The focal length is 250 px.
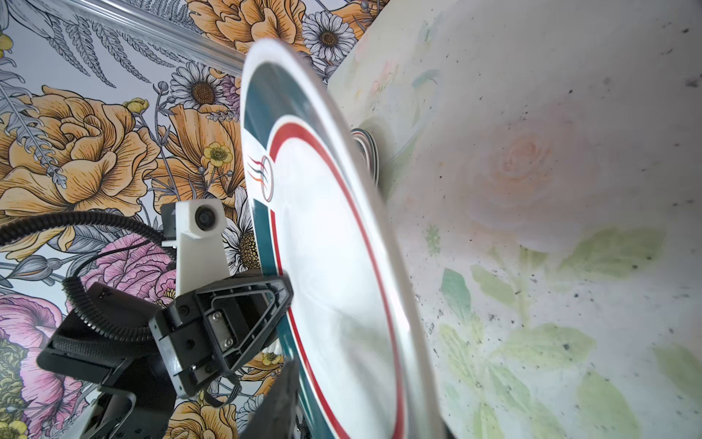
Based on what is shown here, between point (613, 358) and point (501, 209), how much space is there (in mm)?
117

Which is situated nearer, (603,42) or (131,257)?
(603,42)

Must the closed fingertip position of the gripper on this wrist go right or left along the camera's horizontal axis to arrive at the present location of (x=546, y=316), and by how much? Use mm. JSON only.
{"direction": "right", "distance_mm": 151}

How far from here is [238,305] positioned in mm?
202

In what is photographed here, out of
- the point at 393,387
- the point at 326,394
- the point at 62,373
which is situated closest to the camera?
the point at 393,387

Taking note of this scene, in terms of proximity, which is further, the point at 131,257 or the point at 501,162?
the point at 131,257

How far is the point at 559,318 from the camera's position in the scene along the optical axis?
0.174 meters

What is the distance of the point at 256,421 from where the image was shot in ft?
0.208

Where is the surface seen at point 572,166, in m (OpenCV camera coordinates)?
(0.166, -0.045, 0.178)

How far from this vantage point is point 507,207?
215 millimetres

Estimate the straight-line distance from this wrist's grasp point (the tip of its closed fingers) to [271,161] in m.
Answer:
0.102

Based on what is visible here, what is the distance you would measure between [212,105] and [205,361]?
2.108ft

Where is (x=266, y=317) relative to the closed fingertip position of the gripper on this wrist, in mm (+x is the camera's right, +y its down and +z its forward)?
(-56, 8, 89)

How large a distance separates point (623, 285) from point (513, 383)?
10.0 cm

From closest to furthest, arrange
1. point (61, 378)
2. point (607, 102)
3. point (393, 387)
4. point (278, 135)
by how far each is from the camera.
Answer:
point (393, 387), point (278, 135), point (607, 102), point (61, 378)

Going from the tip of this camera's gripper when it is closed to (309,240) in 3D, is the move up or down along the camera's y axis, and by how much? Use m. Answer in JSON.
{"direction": "up", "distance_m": 0.047}

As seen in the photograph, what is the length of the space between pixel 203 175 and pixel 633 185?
0.728 metres

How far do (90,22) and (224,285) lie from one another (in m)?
0.730

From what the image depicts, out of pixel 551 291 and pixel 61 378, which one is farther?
pixel 61 378

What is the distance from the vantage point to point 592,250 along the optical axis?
0.163 m

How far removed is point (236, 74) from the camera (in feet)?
2.152

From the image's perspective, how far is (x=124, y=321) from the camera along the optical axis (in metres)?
0.215

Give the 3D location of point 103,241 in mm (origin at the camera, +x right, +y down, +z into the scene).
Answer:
(-534, 17, 545)

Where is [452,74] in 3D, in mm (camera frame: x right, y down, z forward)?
(128, -175, 290)

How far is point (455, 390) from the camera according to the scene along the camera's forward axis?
0.238m

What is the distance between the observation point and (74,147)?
0.521 m

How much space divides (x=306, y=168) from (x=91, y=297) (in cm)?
23.8
